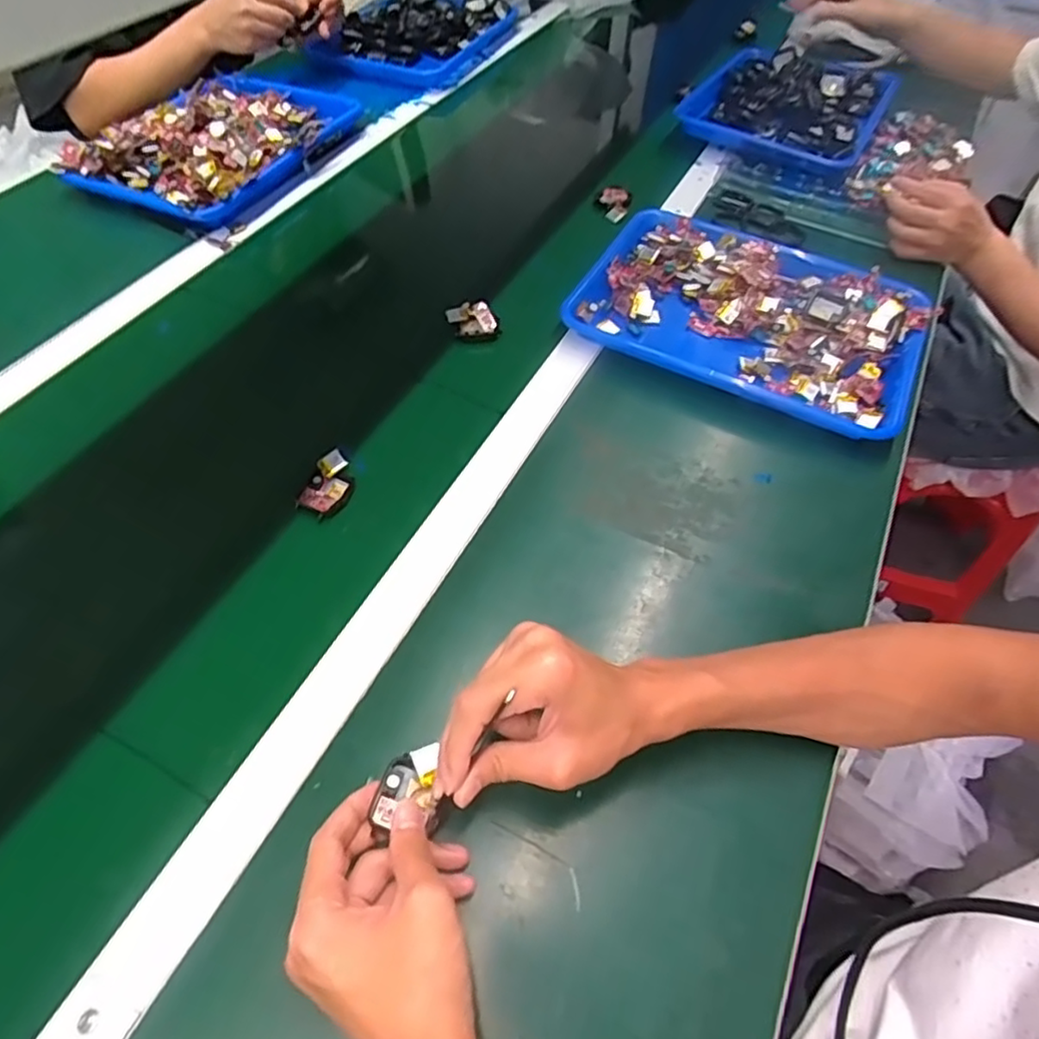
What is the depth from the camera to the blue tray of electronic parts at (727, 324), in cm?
68.1
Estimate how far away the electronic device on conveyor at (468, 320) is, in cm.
66.7
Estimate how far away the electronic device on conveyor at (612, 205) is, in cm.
81.1
